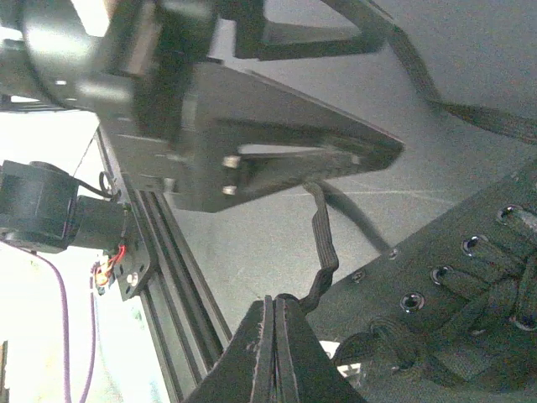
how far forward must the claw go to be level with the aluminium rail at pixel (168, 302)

About 0.183 m, forward only.

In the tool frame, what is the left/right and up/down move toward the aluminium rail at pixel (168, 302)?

Move 0.105 m to the left and 0.166 m down.

